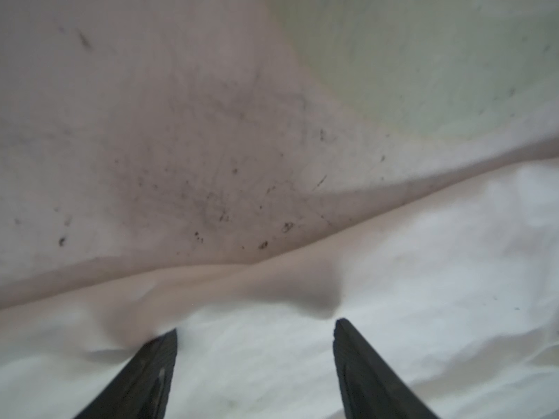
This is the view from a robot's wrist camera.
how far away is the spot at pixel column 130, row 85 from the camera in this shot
Approximately 0.060 m

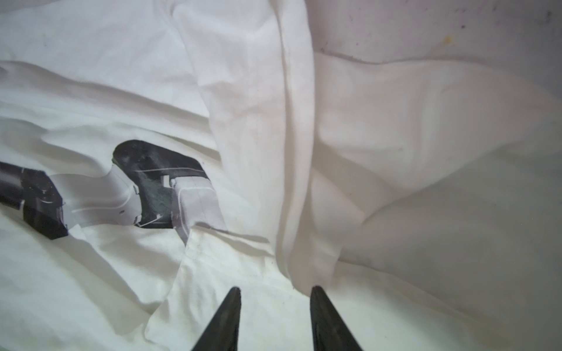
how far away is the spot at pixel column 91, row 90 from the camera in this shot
Approximately 0.154 m

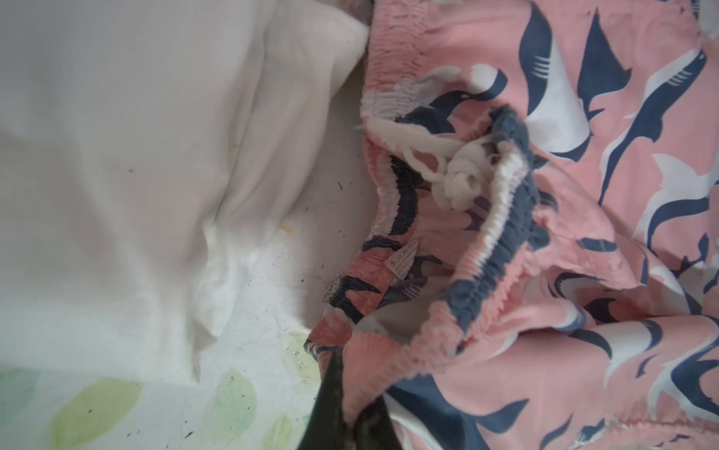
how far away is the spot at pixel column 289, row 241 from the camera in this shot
Approximately 0.147 m

